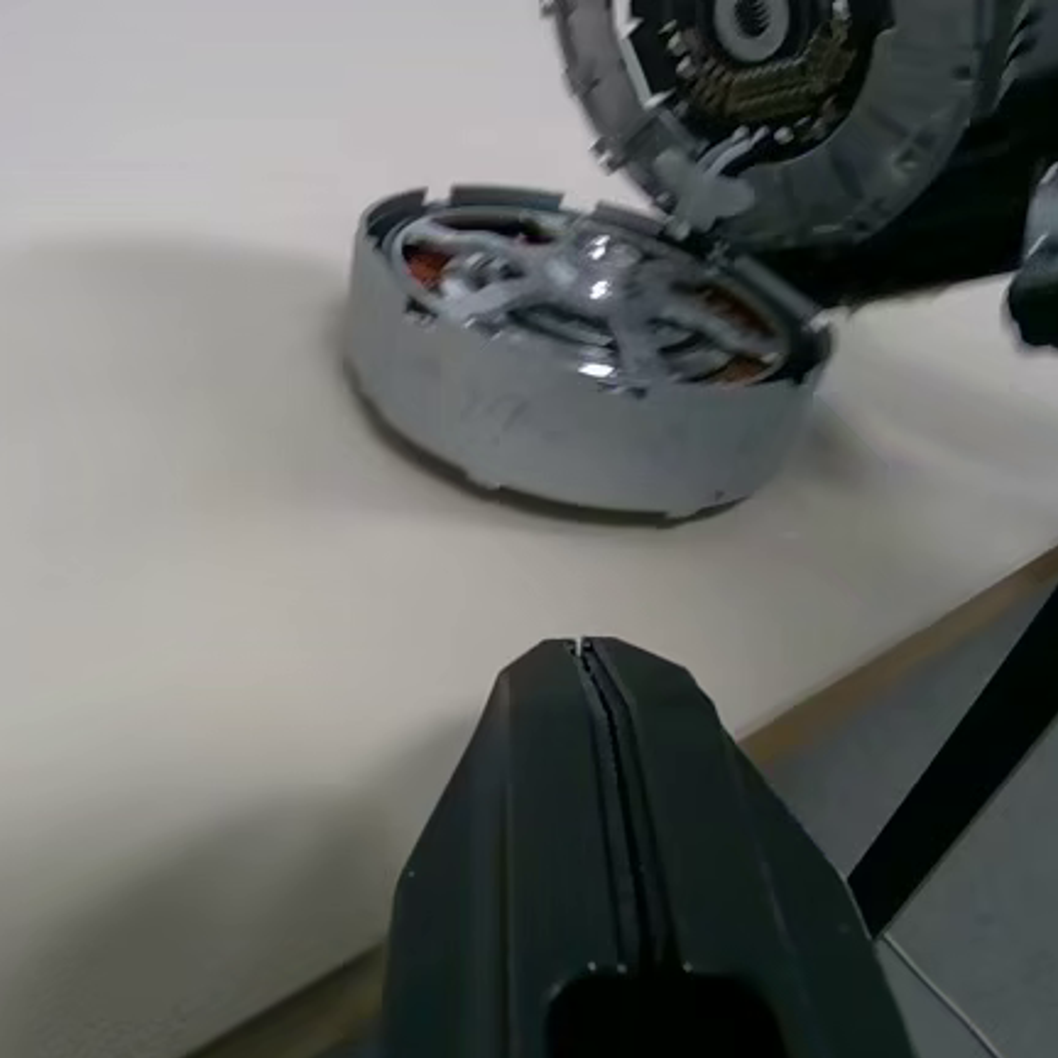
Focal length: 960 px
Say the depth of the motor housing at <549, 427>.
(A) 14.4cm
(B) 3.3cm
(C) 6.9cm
A
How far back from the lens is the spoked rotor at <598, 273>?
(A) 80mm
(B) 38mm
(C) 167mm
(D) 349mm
C
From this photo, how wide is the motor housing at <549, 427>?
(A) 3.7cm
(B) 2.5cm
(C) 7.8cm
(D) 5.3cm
C
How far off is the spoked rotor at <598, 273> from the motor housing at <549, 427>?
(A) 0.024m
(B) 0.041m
B
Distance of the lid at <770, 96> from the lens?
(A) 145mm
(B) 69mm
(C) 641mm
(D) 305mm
A
